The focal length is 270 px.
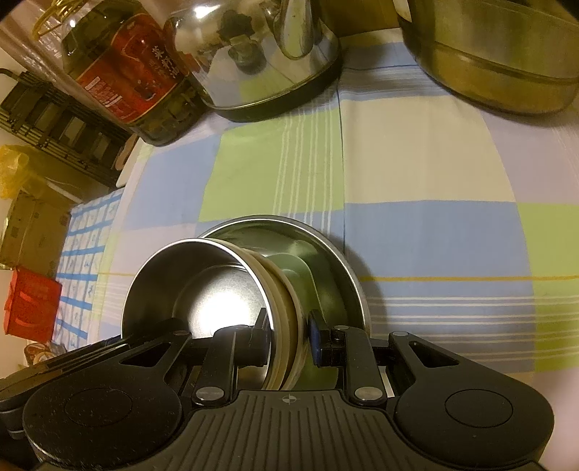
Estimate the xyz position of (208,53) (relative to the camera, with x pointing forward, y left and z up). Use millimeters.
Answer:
(259, 99, 244)

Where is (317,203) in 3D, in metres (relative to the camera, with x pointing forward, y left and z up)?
(0.262, -0.029, 0.046)

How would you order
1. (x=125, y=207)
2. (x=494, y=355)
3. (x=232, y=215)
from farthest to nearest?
1. (x=125, y=207)
2. (x=232, y=215)
3. (x=494, y=355)

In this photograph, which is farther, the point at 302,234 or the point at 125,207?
the point at 125,207

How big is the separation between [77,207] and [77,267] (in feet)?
1.50

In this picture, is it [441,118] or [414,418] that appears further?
[441,118]

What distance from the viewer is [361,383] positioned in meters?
0.06

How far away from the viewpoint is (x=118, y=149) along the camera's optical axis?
5.805ft

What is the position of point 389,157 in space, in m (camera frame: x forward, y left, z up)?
(0.247, -0.101, 0.094)

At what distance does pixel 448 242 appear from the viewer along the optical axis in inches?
7.77

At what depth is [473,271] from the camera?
7.12 inches

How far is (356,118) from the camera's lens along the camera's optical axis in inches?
11.01

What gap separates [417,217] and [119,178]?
139.9 centimetres

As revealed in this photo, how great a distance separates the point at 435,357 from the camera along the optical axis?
0.07 m

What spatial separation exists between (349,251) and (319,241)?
0.110ft

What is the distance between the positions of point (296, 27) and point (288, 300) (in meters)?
0.25

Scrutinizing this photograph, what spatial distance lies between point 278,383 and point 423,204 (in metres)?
0.19

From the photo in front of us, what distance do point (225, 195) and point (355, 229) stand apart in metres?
0.17

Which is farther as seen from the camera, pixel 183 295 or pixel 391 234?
pixel 391 234

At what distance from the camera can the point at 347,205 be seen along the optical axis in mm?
248

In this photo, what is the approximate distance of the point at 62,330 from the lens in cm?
89.1

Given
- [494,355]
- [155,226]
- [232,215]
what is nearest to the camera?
[494,355]

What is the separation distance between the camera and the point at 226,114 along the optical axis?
352mm
